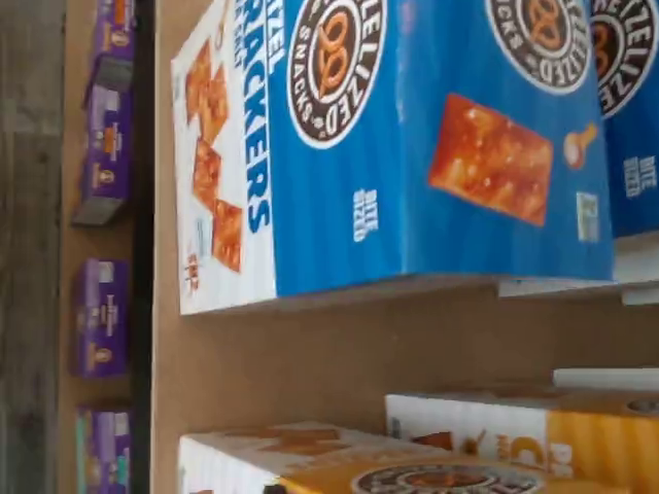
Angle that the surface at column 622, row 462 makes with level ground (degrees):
90
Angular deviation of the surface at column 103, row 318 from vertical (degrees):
88
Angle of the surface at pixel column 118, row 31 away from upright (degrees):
88
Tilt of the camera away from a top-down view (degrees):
28
